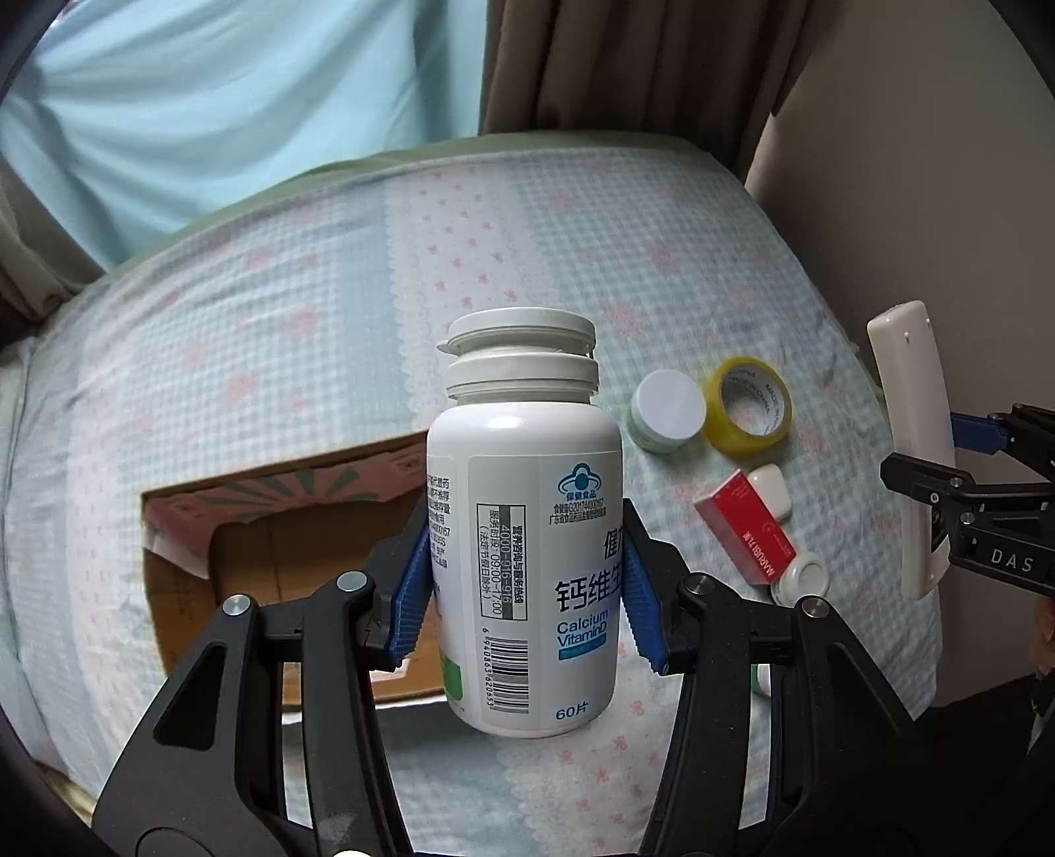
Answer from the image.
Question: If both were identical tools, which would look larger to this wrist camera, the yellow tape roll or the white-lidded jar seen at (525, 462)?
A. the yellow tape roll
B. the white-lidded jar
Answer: B. the white-lidded jar

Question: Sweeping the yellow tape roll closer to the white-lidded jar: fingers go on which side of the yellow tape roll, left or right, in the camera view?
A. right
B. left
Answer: A. right

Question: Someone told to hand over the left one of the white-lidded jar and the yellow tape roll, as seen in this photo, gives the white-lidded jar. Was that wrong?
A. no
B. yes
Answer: A. no

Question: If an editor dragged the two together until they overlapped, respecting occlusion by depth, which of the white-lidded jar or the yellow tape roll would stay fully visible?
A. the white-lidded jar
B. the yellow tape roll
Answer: A. the white-lidded jar

